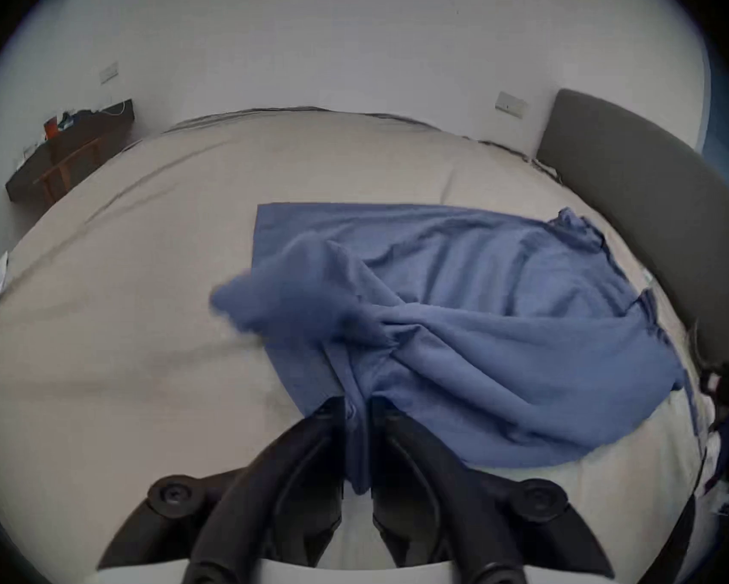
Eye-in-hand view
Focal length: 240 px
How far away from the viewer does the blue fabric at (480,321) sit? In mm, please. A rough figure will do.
156
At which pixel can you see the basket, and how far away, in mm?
basket not visible
